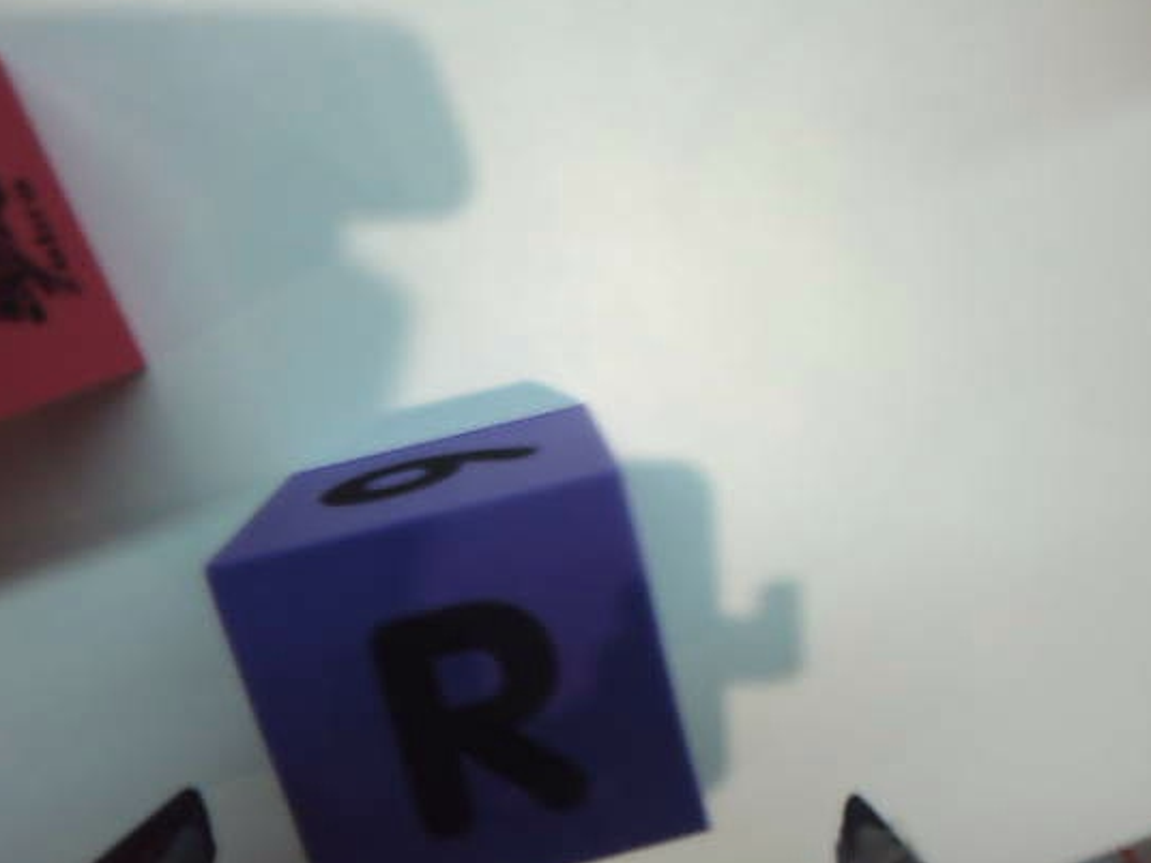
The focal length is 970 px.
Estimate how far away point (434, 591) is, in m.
0.117
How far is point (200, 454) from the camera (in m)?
0.162
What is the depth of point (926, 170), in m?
0.167
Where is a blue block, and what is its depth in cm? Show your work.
Pixel: (441, 630)
Edge pixels: (259, 715), (654, 616)
Apparent size = sqrt((654 - 259)**2 + (715 - 616)**2) = 407 px
Real size ~ 4.9 cm
Depth = focal length * real size / apparent size = 970 * 4.9 / 407 = 11.7 cm
